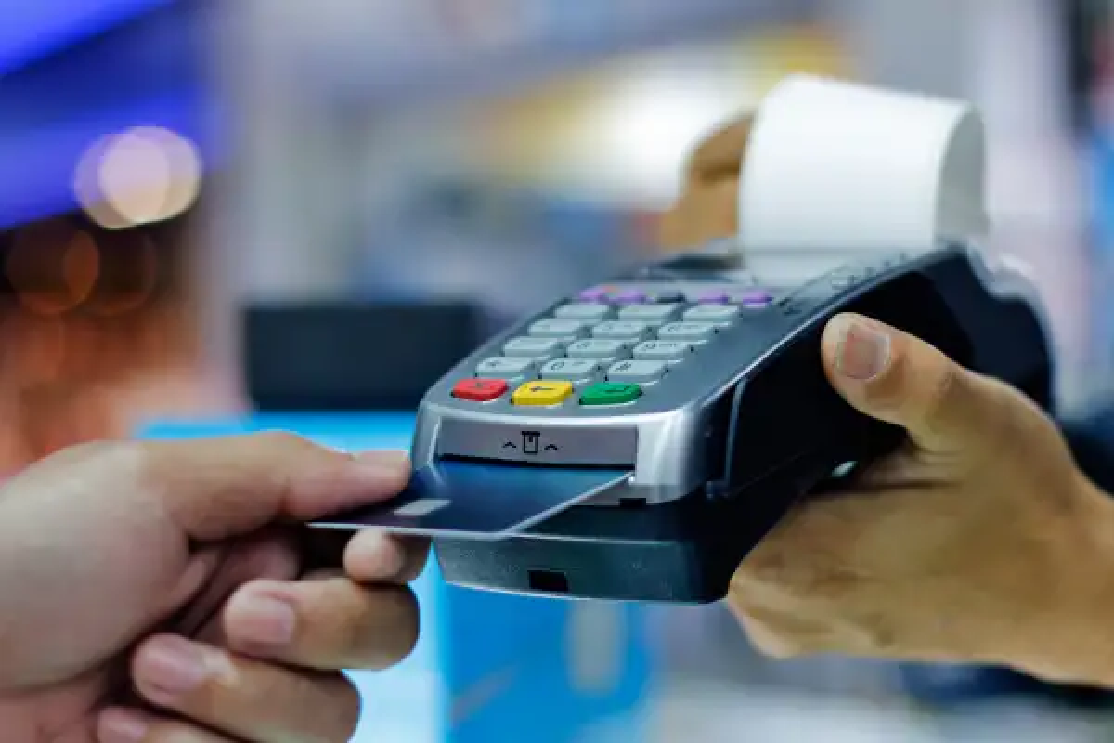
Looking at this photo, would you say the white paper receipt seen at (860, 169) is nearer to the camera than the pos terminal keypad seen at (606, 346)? No.
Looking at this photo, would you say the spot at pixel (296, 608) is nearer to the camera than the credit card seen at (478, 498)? No.
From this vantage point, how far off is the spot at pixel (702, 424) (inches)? About 18.6 inches.
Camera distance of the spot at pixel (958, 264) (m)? About 0.596 meters.
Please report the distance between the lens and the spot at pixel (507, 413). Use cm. About 49.4 centimeters.
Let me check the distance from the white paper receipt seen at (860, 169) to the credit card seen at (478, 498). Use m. About 0.202 meters.
